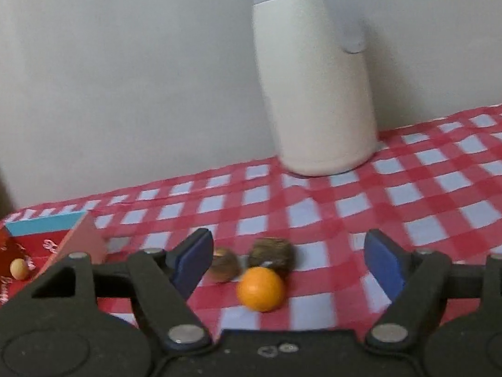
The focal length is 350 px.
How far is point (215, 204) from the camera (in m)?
0.404
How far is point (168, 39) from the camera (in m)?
0.473
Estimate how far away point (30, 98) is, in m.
0.498
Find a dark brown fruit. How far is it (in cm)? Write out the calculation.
Position in the image: (275, 254)
Edges: (251, 248), (294, 261)
Span in pixels = √((294 - 251)² + (261 - 248)²) = 45 px
Physical span ≈ 3.6 cm
Distance = focal length · physical span / span in pixels = 350 · 3.6 / 45 = 28.0 cm
